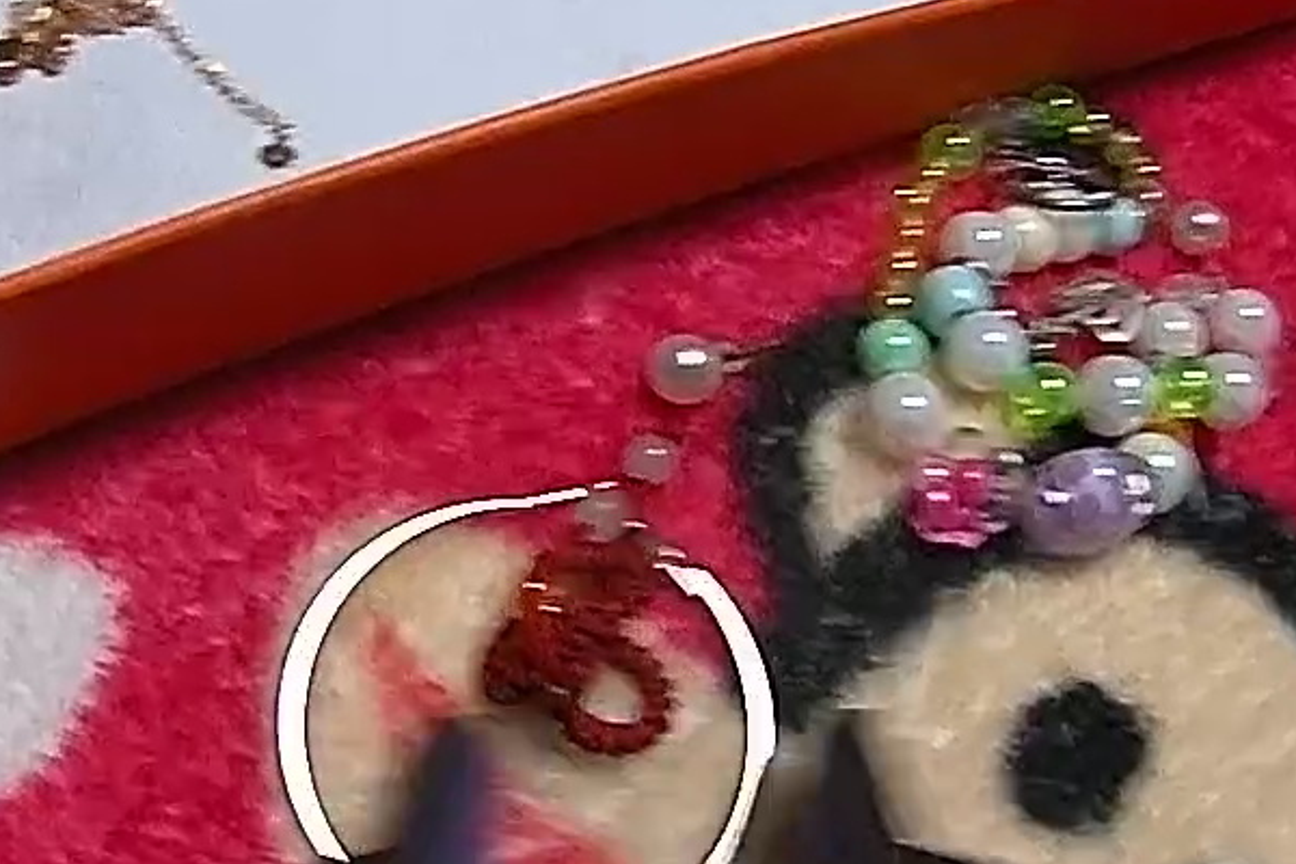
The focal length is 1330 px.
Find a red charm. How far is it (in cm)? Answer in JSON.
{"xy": [577, 614], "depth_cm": 13.3}
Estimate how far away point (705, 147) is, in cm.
15.1
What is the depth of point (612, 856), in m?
0.13
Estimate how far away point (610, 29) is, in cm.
17.8
